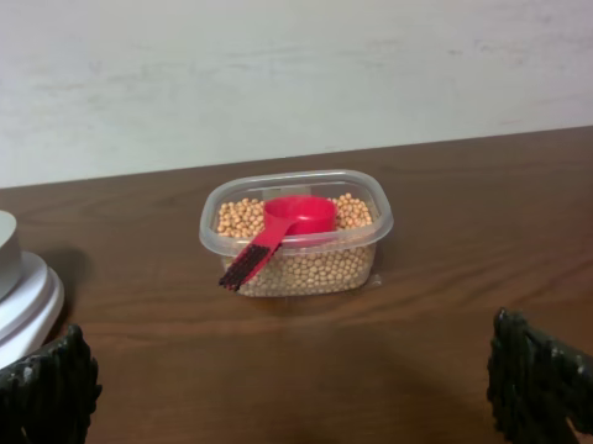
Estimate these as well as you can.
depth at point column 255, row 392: 275 mm.
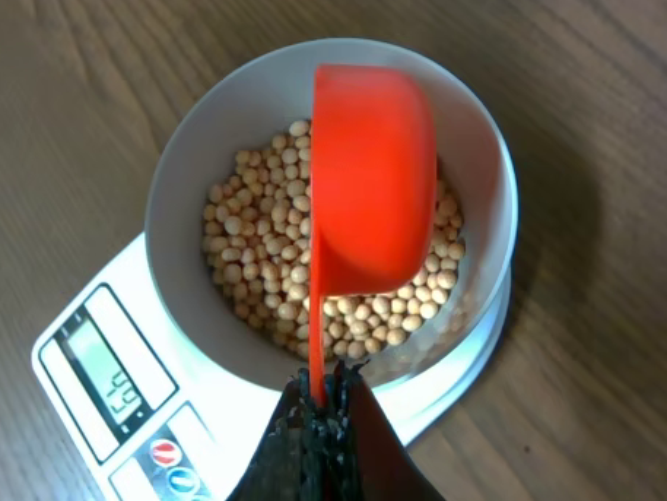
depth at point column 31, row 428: 240 mm.
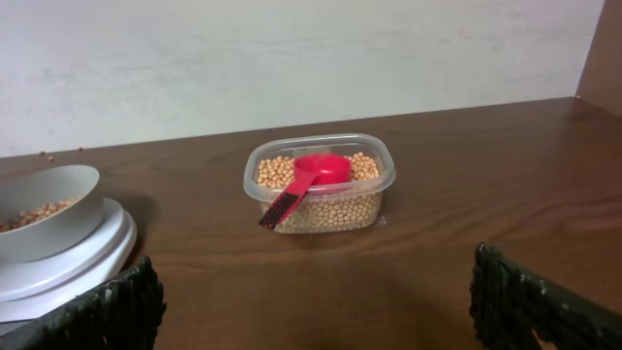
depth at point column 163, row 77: 555 mm.
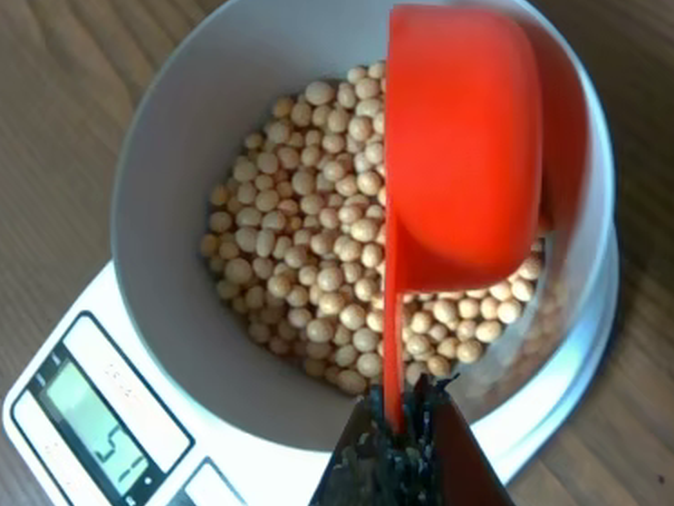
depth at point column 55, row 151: 273 mm.
